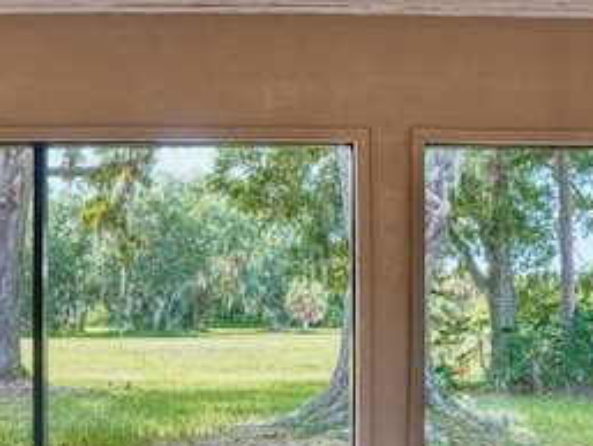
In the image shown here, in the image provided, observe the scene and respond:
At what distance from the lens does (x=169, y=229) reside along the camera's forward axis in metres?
3.51

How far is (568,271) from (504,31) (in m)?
1.13

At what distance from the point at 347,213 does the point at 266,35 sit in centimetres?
87

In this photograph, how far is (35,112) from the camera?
343 centimetres

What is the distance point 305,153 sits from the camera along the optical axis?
11.7 ft

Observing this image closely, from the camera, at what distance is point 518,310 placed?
3.59 metres

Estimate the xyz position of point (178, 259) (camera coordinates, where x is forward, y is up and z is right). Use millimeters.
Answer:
(3497, -178, -551)

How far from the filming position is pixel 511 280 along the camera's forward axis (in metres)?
3.59

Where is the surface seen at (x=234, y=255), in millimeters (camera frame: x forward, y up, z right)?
(3515, -158, -295)

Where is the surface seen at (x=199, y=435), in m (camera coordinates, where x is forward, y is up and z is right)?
(3.46, -1.01, -0.46)

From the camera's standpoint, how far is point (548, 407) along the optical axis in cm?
358

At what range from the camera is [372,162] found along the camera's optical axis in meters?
3.48

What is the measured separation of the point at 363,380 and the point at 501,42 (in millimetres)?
1641

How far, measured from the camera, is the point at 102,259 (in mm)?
3471

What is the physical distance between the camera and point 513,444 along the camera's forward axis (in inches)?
139

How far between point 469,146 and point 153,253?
1530 mm

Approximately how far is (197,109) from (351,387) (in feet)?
4.70

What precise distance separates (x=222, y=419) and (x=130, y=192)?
114 centimetres
